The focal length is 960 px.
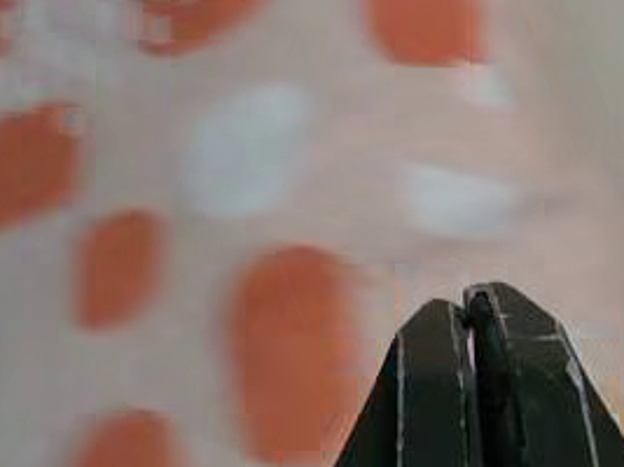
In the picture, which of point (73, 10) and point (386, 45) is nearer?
point (386, 45)

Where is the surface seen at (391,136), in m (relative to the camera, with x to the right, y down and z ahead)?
(0.030, -0.036, 0.357)

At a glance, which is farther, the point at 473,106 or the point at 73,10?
the point at 73,10

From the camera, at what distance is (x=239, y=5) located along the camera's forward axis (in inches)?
15.95

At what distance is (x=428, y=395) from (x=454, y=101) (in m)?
0.298

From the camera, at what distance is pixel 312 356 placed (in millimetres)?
318

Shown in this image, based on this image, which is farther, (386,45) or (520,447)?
(386,45)

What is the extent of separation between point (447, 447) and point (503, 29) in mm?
352

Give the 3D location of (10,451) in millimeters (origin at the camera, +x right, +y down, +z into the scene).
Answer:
(-103, 75, 342)

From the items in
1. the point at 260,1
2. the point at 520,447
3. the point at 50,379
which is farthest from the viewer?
the point at 260,1

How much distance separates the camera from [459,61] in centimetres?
38.2

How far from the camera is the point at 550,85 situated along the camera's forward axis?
1.359 ft

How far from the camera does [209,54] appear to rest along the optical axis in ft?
1.298

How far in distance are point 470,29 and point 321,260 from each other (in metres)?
0.128

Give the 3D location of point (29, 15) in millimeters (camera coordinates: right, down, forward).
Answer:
(-127, -99, 447)

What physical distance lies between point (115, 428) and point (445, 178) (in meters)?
0.144

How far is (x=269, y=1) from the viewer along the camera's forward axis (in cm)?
40.2

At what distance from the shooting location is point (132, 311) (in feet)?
1.143

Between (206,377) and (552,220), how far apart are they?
0.138m

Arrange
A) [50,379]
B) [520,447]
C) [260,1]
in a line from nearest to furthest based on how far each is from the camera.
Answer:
[520,447] < [50,379] < [260,1]

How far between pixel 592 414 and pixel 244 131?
0.299 m

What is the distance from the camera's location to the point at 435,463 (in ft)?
0.250

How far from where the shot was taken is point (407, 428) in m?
0.080
